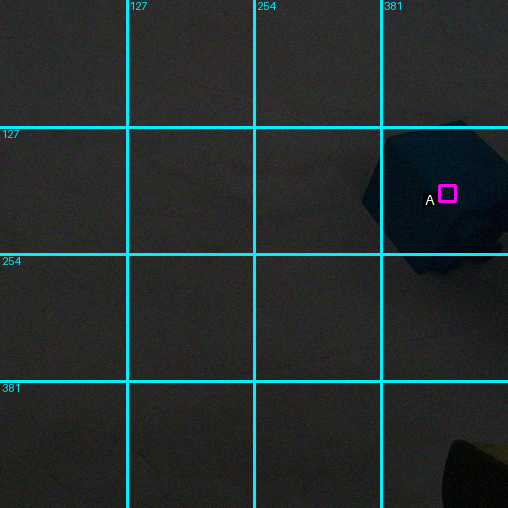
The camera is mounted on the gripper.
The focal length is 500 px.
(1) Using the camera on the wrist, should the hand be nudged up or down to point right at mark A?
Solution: up
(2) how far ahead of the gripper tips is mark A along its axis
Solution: 8.4 cm
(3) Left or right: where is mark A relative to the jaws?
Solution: right
